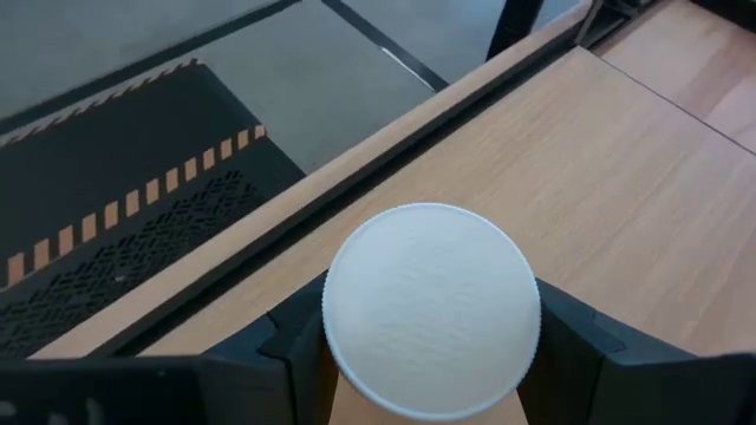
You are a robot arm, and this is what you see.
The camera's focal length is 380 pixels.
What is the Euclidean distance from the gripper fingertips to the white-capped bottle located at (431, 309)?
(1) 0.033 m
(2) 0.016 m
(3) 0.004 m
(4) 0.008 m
(1)
